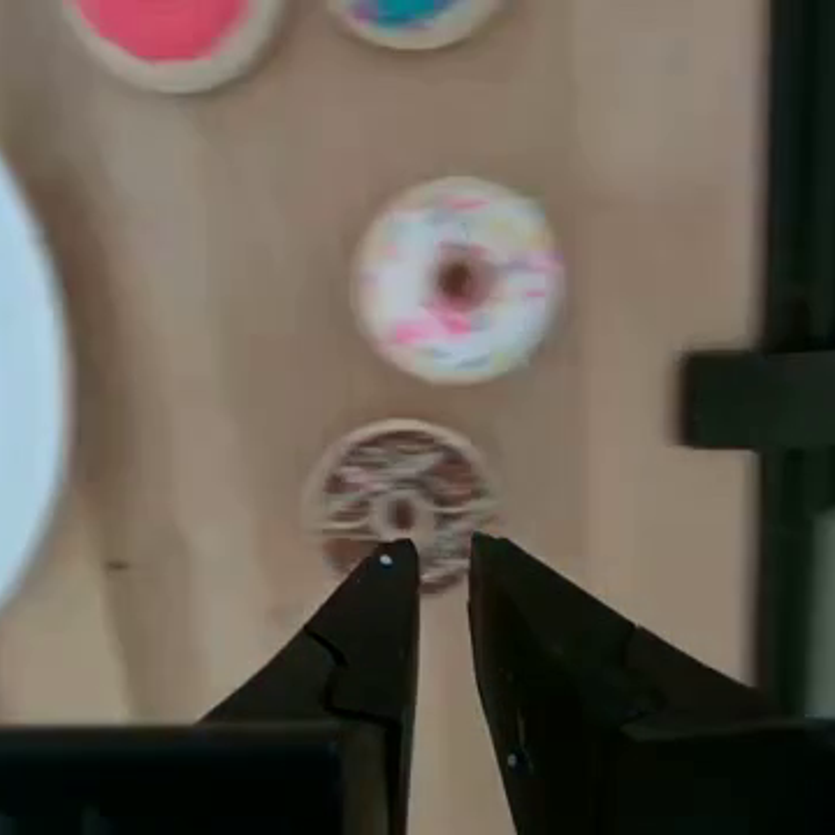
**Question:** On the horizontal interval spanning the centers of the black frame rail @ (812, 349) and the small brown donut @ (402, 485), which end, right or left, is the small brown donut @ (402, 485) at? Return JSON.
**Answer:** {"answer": "left"}

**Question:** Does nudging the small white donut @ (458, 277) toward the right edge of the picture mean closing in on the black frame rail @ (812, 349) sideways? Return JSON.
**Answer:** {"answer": "yes"}

